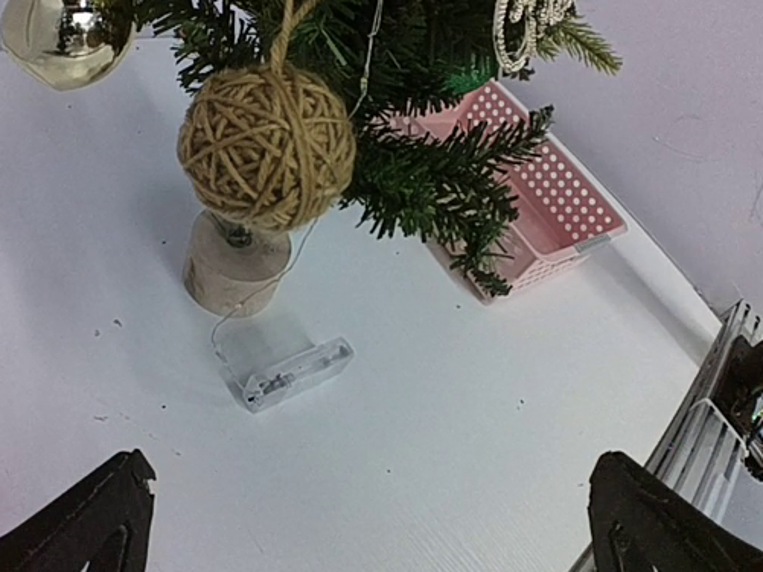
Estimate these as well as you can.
If columns are counted from the image's left edge, is the twine ball at (264, 139)'s column number minus the shiny silver ball at (69, 14)'s positive or negative? Positive.
After the shiny silver ball at (69, 14) and the twine ball at (264, 139) trade places, the twine ball at (264, 139) ends up on which side of where it started in the image, right or left? Left.
Suppose a haze effect is added that grows stronger toward the top of the picture; which of the shiny silver ball at (69, 14) or the twine ball at (264, 139) looks hazier? The shiny silver ball.
If each object's y is its pixel distance from the top edge of the image, which is farther from zero, the twine ball at (264, 139) or the shiny silver ball at (69, 14)? The twine ball.
